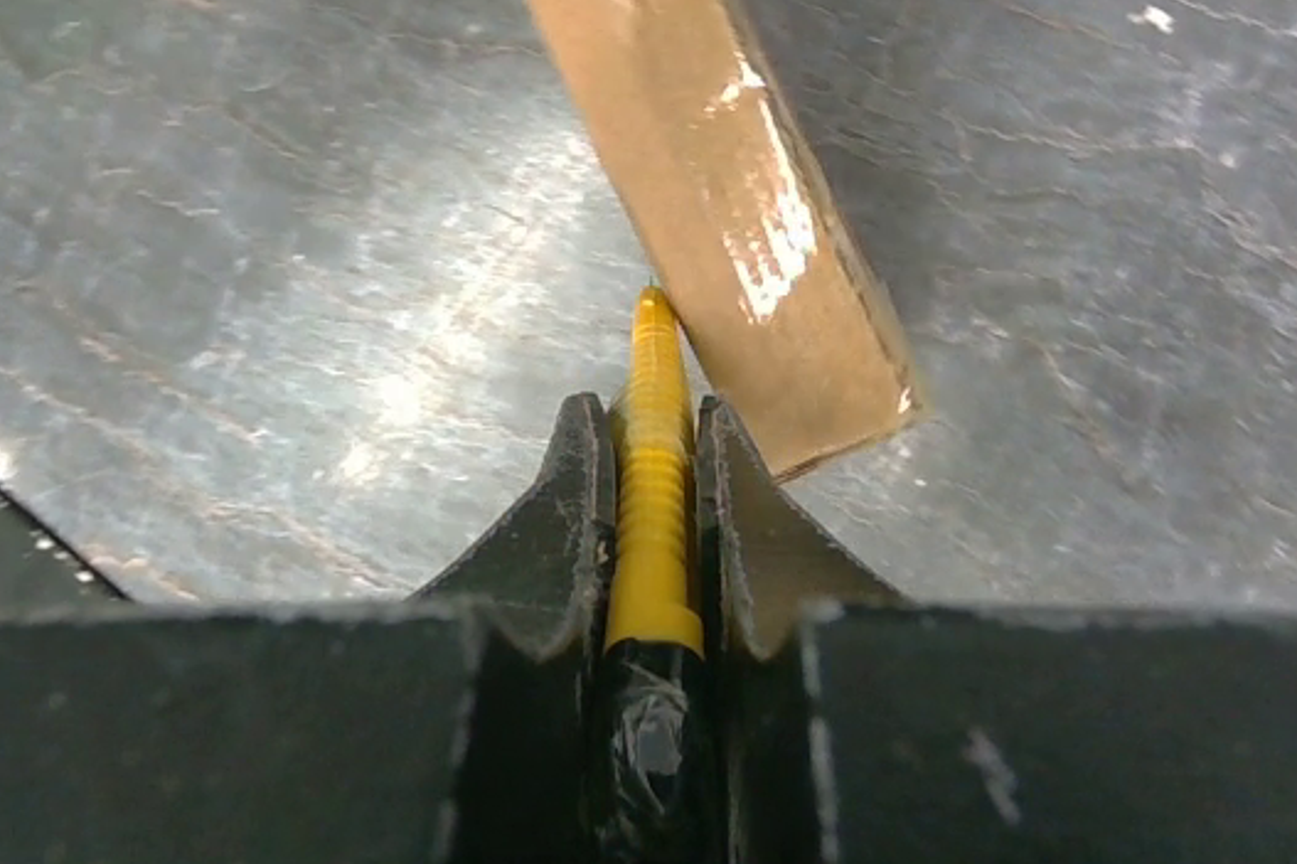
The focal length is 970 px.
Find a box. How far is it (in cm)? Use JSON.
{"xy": [655, 84], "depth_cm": 16.0}
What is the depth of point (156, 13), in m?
0.322
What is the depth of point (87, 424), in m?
0.332
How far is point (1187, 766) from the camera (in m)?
0.031
